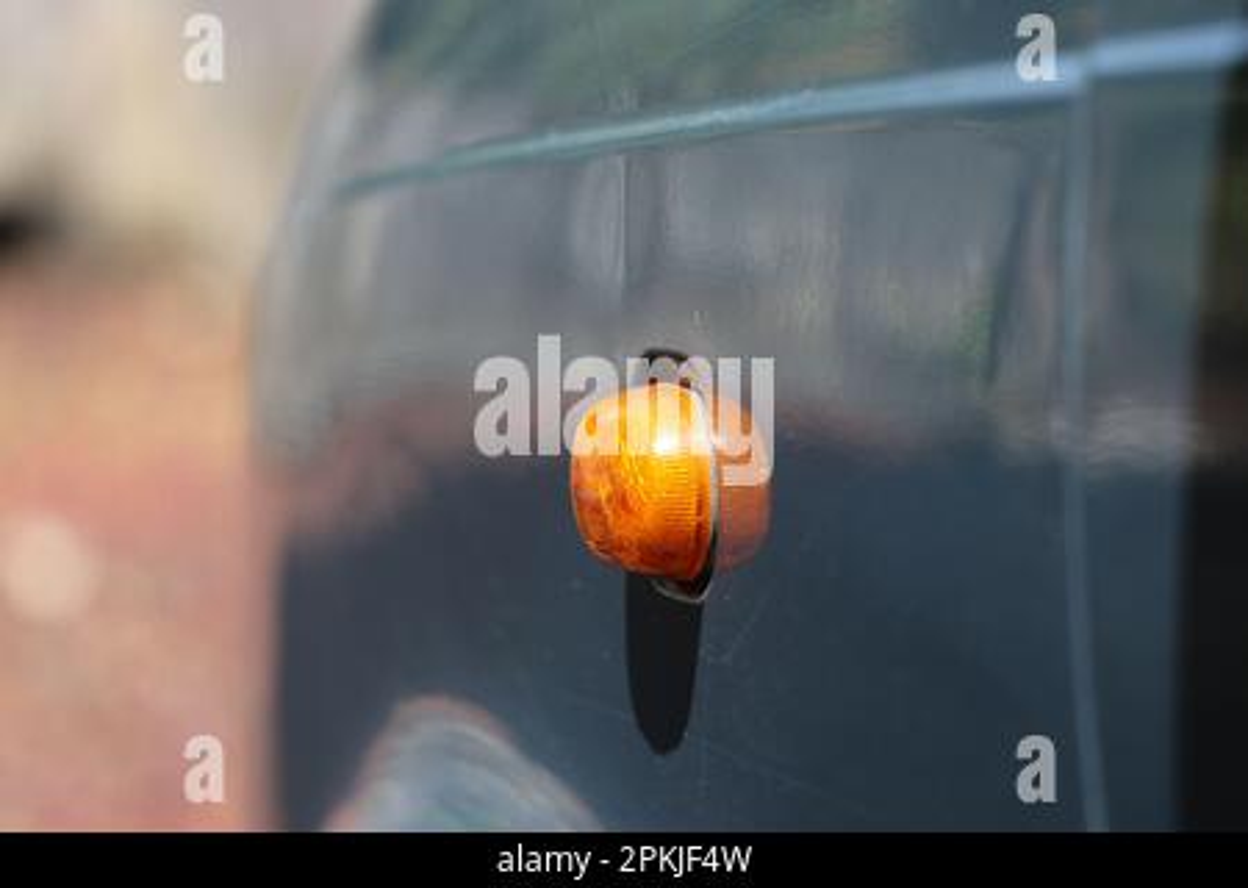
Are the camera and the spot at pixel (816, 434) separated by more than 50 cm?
Yes
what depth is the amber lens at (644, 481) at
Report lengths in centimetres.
It's about 86.3 cm away.
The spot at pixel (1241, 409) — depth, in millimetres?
Somewhere near 708 mm.
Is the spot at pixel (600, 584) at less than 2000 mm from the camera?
Yes
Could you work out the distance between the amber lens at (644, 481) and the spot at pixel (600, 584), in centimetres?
They're about 8.6 cm apart.
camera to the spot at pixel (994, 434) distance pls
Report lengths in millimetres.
About 766 mm.
